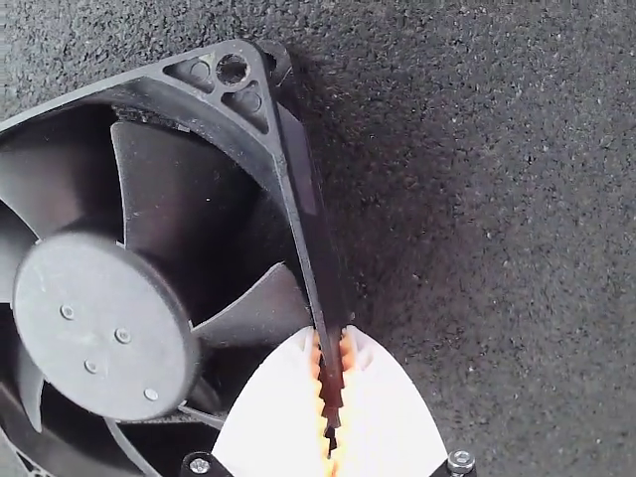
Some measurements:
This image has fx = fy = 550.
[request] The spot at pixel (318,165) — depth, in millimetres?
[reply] 114 millimetres
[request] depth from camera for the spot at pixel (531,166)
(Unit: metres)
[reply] 0.110 metres
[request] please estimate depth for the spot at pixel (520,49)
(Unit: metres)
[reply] 0.100 metres
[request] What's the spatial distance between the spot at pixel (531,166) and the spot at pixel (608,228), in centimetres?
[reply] 2.6 centimetres
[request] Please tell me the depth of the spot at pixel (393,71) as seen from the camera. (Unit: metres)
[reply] 0.105 metres
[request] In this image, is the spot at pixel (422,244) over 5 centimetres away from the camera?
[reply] yes
